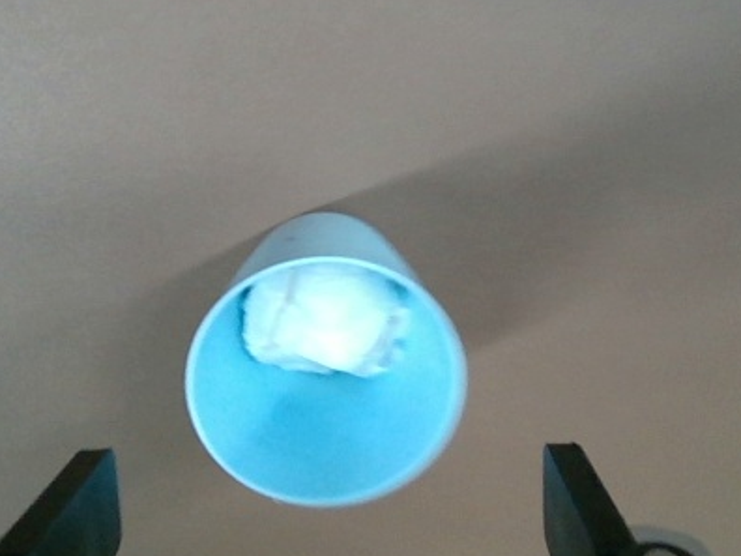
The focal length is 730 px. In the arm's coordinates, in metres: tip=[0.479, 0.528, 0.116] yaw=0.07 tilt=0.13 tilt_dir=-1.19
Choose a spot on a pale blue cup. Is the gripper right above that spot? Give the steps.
Pale blue cup: at (317, 440)
Where the gripper would land: (337, 333)
Error right in the picture ≈ -0.007 m
Error up in the picture ≈ -0.035 m
Picture right, in the arm's axes = (cos(yaw), sin(yaw)) = (cos(0.07), sin(0.07)) = (0.998, 0.070)
Picture up, in the arm's axes = (-sin(yaw), cos(yaw)) = (-0.070, 0.998)
Move = error right × picture right + error up × picture up = -0.007 × (0.998, 0.070) + (-0.035) × (-0.070, 0.998) = (-0.005, -0.035) m
New position = tip + move = (0.479, 0.528) + (-0.005, -0.035) = (0.474, 0.493) m
Distance to move = √((-0.005)² + (-0.035)²) = 0.035 m
Lined up (within 0.02 m)? 0.035 ≥ 0.02, so no
